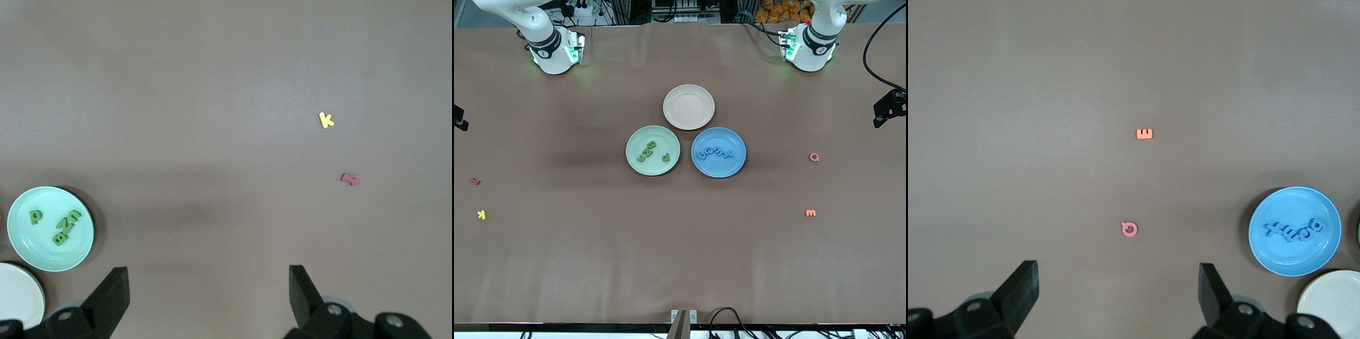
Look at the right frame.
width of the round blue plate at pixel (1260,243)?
19.7 centimetres
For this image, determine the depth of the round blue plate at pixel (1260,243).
60.3 centimetres
